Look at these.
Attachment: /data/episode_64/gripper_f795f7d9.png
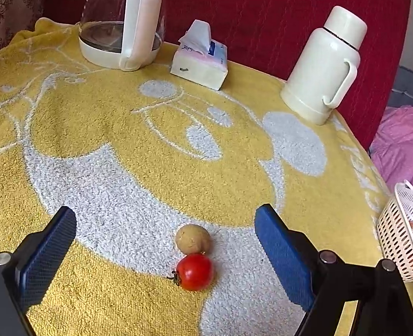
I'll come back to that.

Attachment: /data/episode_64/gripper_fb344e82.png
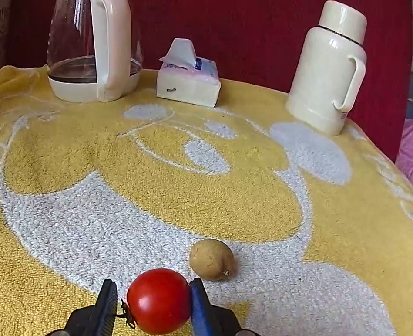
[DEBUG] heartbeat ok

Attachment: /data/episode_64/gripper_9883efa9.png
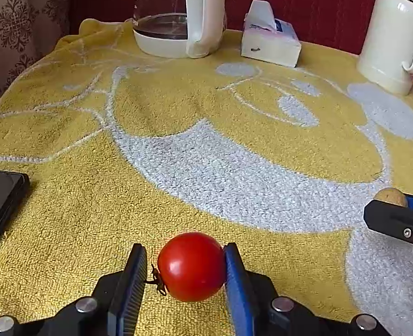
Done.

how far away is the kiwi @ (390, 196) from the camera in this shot 0.152 metres
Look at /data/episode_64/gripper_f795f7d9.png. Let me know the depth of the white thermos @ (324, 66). 0.396 metres
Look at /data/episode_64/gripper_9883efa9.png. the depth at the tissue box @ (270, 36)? 0.396 metres
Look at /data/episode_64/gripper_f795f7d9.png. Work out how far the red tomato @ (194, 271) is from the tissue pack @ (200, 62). 0.322 metres
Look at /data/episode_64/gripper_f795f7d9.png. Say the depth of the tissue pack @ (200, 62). 0.370 metres
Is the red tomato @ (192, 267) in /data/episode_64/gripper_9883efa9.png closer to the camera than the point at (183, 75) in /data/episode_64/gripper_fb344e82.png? Yes
